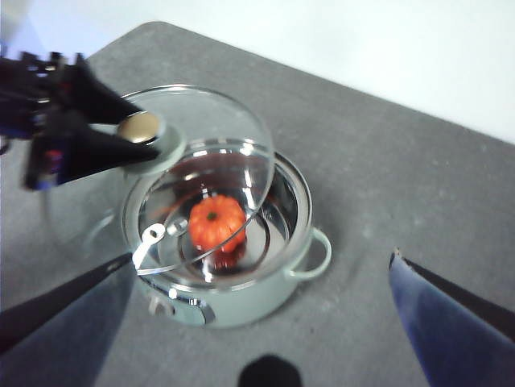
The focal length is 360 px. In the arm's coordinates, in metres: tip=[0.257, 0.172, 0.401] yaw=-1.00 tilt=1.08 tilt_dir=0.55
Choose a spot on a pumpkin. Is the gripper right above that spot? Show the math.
Pumpkin: pixel (216, 222)
Spot straight below the gripper: below the picture
Gap right in the picture ≈ -0.050 m
Gap up in the picture ≈ 0.211 m
Picture right, in the arm's axes = (cos(yaw), sin(yaw)) = (cos(-1.00), sin(-1.00)) = (0.540, -0.841)
Picture up, in the arm's axes = (-sin(yaw), cos(yaw)) = (0.841, 0.540)
Move = gap right * picture right + gap up * picture up = -0.050 * (0.540, -0.841) + 0.211 * (0.841, 0.540) = (0.150, 0.156) m
Target = tip + move = (0.257, 0.172) + (0.150, 0.156) = (0.407, 0.328) m
Distance to move = sqrt(0.150^2 + 0.156^2) = 0.216 m
Lined up (within 0.02 m)? 0.216 >= 0.02, so no
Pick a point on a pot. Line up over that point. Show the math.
Pot: pixel (242, 302)
Spot straight below the gripper: below the picture
Gap right in the picture ≈ -0.011 m
Gap up in the picture ≈ 0.109 m
Picture right, in the arm's axes = (cos(yaw), sin(yaw)) = (cos(-1.00), sin(-1.00)) = (0.540, -0.841)
Picture up, in the arm's axes = (-sin(yaw), cos(yaw)) = (0.841, 0.540)
Move = gap right * picture right + gap up * picture up = -0.011 * (0.540, -0.841) + 0.109 * (0.841, 0.540) = (0.086, 0.068) m
Target = tip + move = (0.257, 0.172) + (0.086, 0.068) = (0.343, 0.240) m
Distance to move = sqrt(0.086^2 + 0.068^2) = 0.110 m
Lined up before moving (within 0.02 m)? 0.110 >= 0.02, so no
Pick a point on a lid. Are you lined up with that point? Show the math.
Lid: pixel (200, 160)
Spot straight below the gripper: below the picture
Gap right in the picture ≈ -0.080 m
Gap up in the picture ≈ 0.309 m
Picture right, in the arm's axes = (cos(yaw), sin(yaw)) = (cos(-1.00), sin(-1.00)) = (0.540, -0.841)
Picture up, in the arm's axes = (-sin(yaw), cos(yaw)) = (0.841, 0.540)
Move = gap right * picture right + gap up * picture up = -0.080 * (0.540, -0.841) + 0.309 * (0.841, 0.540) = (0.217, 0.234) m
Target = tip + move = (0.257, 0.172) + (0.217, 0.234) = (0.474, 0.406) m
Distance to move = sqrt(0.217^2 + 0.234^2) = 0.319 m
Lined up (within 0.02 m)? 0.319 >= 0.02, so no
